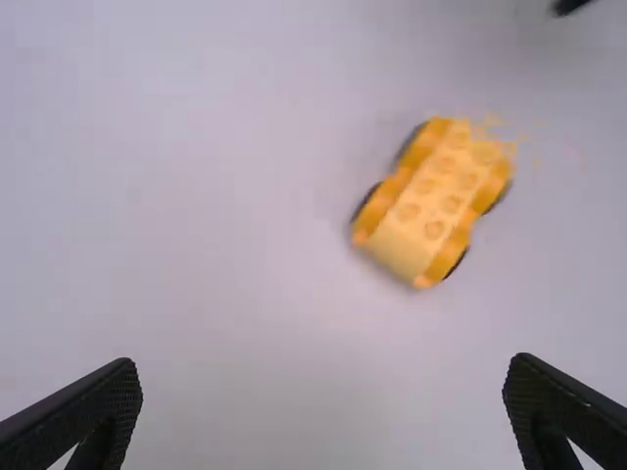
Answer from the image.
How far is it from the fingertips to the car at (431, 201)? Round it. 12 cm
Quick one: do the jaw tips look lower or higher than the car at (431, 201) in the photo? lower
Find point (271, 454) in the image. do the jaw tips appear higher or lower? higher
